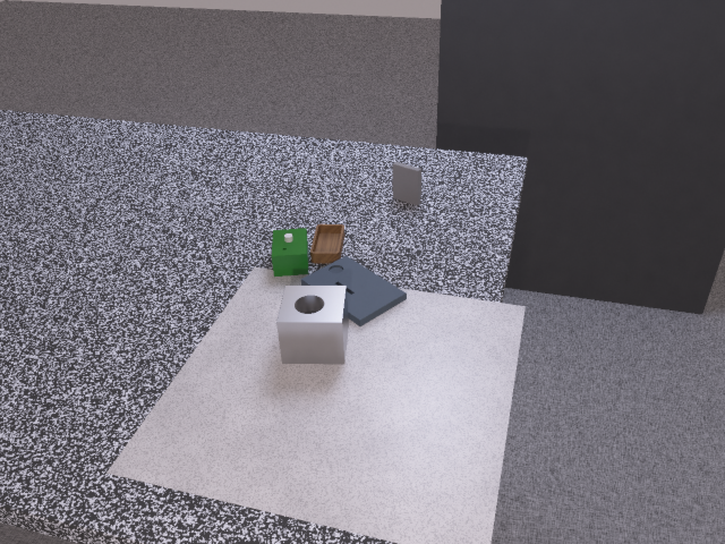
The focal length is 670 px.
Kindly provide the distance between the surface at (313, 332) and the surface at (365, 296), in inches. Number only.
5.3
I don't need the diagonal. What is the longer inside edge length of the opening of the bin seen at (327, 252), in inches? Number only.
2.9
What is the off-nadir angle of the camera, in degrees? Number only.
55
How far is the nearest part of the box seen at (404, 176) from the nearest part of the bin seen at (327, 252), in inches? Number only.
5.3
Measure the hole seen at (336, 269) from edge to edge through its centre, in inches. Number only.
0.8
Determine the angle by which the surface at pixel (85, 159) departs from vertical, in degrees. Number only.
90
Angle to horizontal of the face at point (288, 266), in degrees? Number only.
90
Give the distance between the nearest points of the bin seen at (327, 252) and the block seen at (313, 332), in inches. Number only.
5.4
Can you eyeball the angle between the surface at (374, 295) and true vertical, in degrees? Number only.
90
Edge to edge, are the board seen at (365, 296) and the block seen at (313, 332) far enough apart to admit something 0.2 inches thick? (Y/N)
Y
